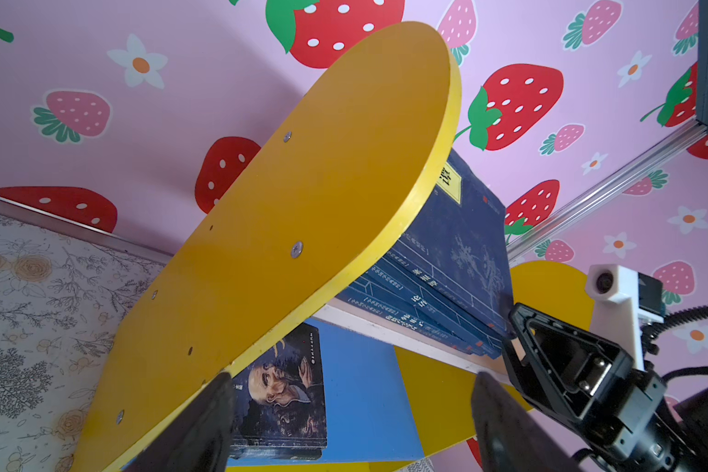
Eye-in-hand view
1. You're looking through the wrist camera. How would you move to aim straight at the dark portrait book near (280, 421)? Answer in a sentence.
I'd say 0.084m left and 0.277m down.
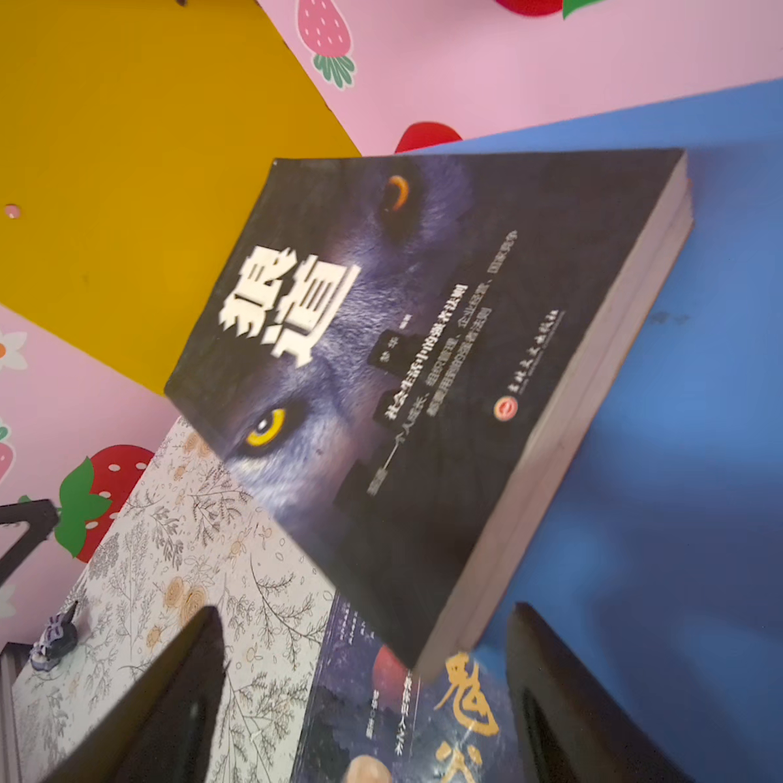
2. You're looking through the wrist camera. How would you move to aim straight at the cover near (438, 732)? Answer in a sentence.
I'd say 0.040m right and 0.166m down.
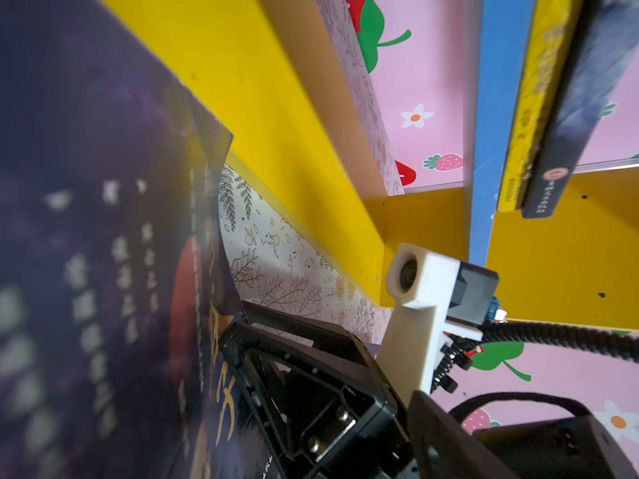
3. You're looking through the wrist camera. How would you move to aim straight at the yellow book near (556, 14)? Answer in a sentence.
I'd say 0.078m right and 0.110m up.
